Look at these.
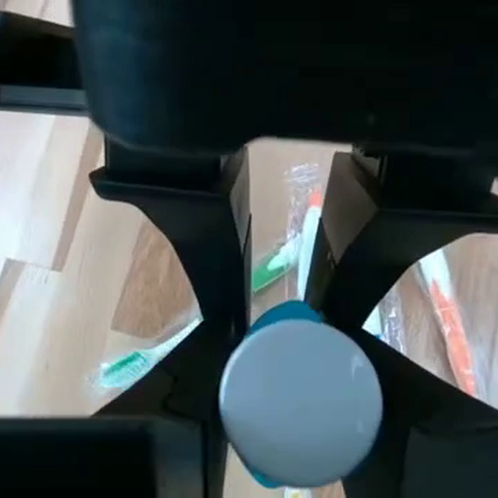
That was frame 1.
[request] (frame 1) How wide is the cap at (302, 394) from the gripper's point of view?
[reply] Approx. 23 mm
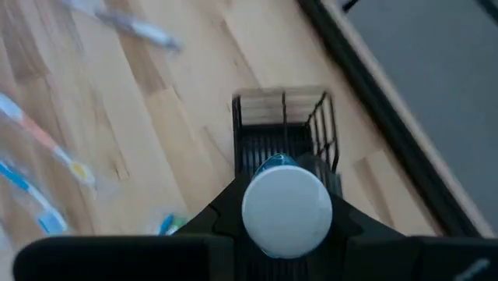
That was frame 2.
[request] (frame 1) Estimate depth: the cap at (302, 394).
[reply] Approx. 65 mm
